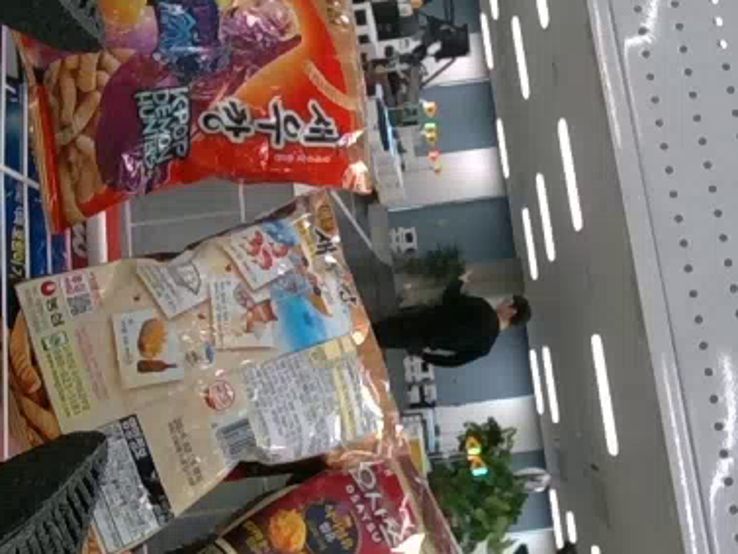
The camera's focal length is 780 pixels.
how far apart the beige-backed bag at pixel (208, 349) and the orange bag at pixel (216, 79) -> 16.1 centimetres
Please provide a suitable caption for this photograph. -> Packaged snacks hang in the foreground of a brightly lit indoor space, with a person in dark clothing behind them.
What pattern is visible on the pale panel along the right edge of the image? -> The panel is perforated with regularly spaced small round holes.
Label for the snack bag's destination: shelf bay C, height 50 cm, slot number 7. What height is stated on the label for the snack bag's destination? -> 50 cm
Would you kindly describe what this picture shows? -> The sideways image shows several colourful snack bags with Korean text between dark gripper tips, with a person, plants and long ceiling lights in the background.
